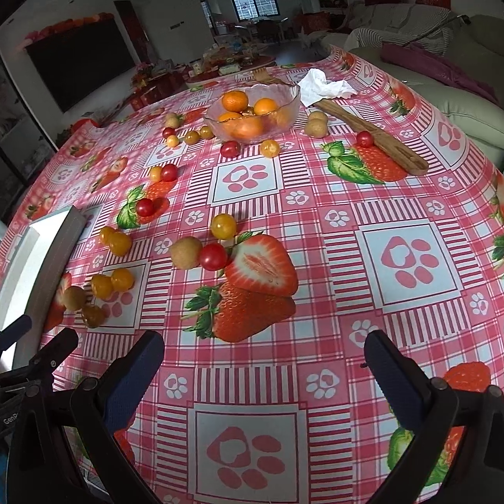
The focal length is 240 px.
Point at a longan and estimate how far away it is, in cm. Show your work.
Position in the image: (185, 252)
Opposite edges: (181, 269), (188, 236)
Apparent span = √((188 - 181)² + (269 - 236)²) = 34 px
Real span ≈ 2.6 cm
Depth = focal length × real span / apparent span = 240 × 2.6 / 34 = 18.4 cm
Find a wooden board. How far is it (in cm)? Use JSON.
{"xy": [377, 133], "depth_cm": 22.5}
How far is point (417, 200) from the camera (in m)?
0.178
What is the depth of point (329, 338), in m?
0.140
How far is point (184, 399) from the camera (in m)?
0.136
